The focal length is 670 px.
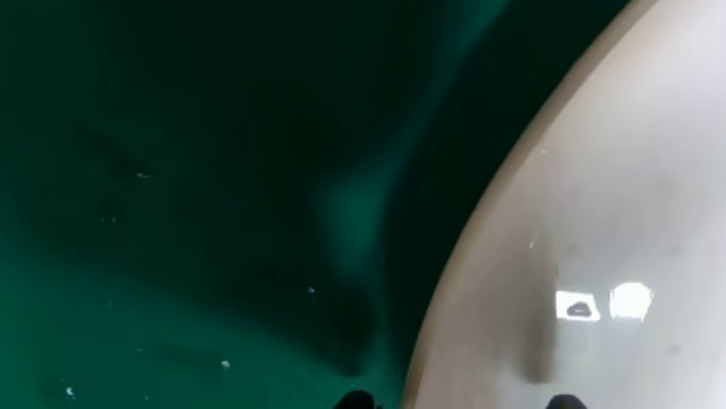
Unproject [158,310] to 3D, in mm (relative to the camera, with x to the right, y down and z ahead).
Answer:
(-29, 15, 102)

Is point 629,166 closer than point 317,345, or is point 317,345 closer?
point 629,166

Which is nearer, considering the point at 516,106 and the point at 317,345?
the point at 516,106

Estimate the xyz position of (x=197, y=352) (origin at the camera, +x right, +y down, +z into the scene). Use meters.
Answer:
(-0.024, 0.022, 0.105)

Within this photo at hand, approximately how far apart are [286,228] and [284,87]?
0.79 inches

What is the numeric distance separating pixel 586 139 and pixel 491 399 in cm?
4.2

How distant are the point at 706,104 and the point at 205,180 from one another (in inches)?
2.55

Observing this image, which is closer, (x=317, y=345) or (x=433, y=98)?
(x=433, y=98)

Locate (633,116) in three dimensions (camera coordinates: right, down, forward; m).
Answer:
(0.034, -0.011, 0.080)

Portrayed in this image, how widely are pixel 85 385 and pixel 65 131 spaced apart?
0.042 meters

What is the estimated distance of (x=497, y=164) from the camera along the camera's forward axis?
0.087 meters

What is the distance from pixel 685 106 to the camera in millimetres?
78

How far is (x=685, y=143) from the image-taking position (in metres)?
0.080

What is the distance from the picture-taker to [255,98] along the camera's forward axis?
0.086m

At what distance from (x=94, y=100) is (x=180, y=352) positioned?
1.56 inches

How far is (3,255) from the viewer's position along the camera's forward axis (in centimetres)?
9.9

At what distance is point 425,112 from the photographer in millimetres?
85

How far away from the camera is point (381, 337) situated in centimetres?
10.3

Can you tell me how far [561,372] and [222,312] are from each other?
50mm

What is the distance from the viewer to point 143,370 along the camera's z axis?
4.23 inches

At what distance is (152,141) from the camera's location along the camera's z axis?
0.294 ft
